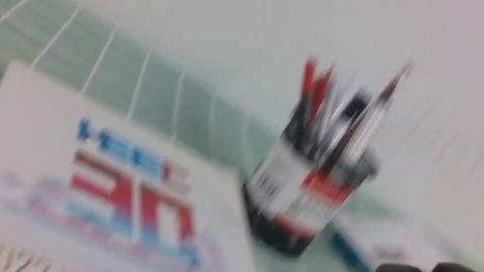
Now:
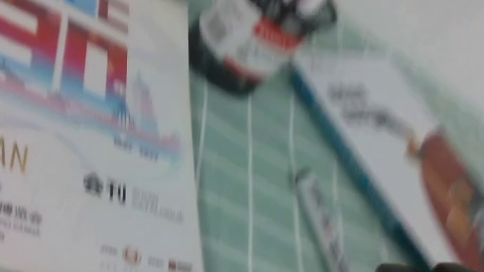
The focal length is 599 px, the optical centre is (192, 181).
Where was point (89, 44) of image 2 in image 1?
[160, 203]
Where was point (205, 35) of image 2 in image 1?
[255, 195]
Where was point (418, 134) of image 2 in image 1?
out of view
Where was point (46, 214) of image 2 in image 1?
out of view
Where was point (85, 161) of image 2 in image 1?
out of view
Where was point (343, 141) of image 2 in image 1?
out of view
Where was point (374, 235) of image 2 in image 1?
out of view
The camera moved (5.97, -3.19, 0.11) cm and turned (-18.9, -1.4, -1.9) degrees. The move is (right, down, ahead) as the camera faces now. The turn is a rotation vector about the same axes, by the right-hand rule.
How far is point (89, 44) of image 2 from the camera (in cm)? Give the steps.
Same point in image 1: (160, 203)
Lens distortion: small
With the camera's turn undone = (160, 203) rotated by (18.9, 1.4, 1.9) degrees = (176, -1)
Parallax in x = 176 - 89 = 87 px
Pixels from centre = 176 - 192 = -16 px
Depth = (focal length * move right - pixels from centre * move ahead) / parallax = (599 * 5.97 - (-16) * 0.11) / 87 = (3576.03 - (-1.76)) / 87 = 3577.79 / 87 = 41.1 cm
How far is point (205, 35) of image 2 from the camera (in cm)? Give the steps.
Same point in image 1: (255, 195)
Lens distortion: small
With the camera's turn undone = (255, 195) rotated by (18.9, 1.4, 1.9) degrees = (276, -6)
Parallax in x = 276 - 205 = 71 px
Pixels from centre = 276 - 192 = 84 px
Depth = (focal length * move right - pixels from centre * move ahead) / parallax = (599 * 5.97 - 84 * 0.11) / 71 = (3576.03 - 9.24) / 71 = 3566.79 / 71 = 50.2 cm
